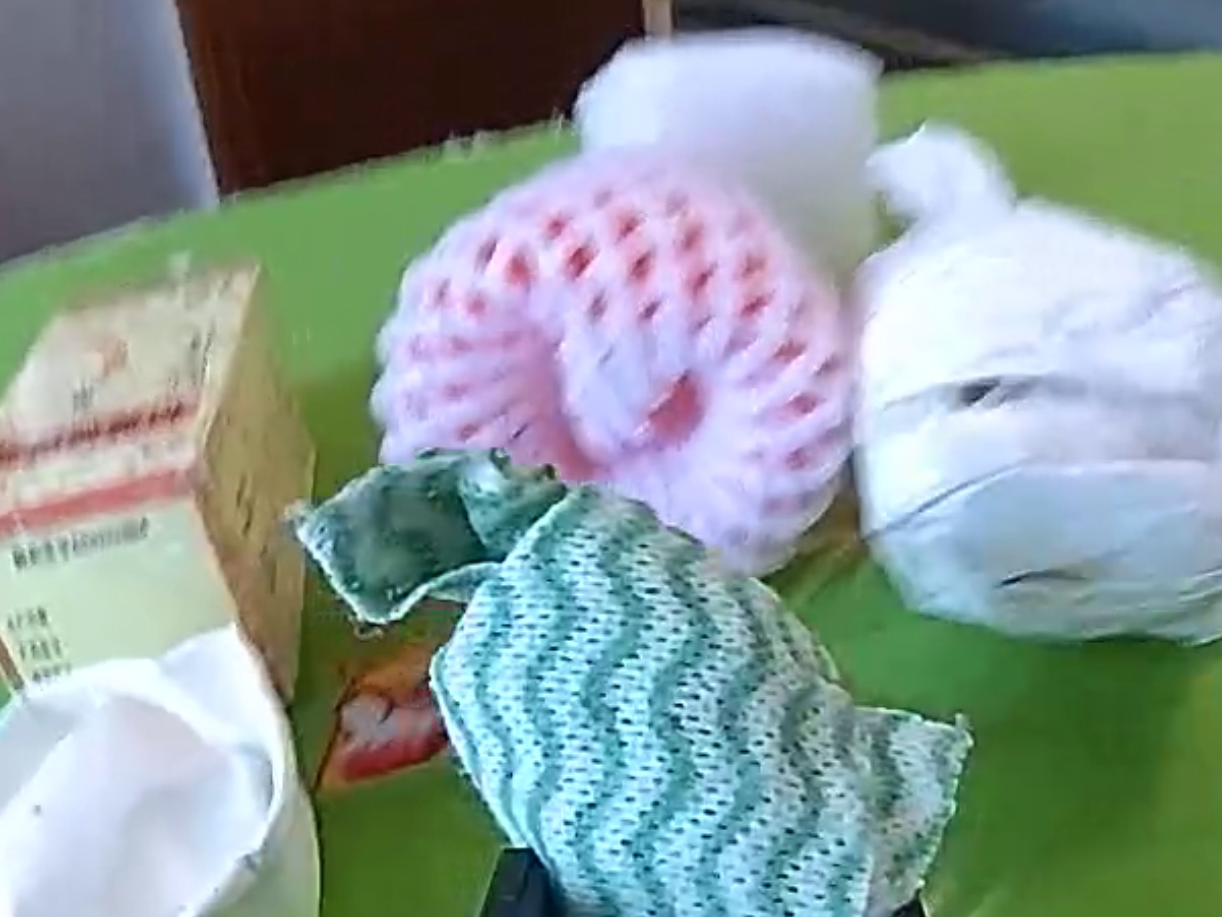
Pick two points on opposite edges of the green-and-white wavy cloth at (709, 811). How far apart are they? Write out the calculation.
Physical span ≈ 3.8 cm
Endpoints: (555, 897), (899, 707)
Span in pixels = √((899 − 555)² + (897 − 707)²) = 393 px
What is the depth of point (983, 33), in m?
1.286
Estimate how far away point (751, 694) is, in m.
0.112
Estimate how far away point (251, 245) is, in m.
0.410
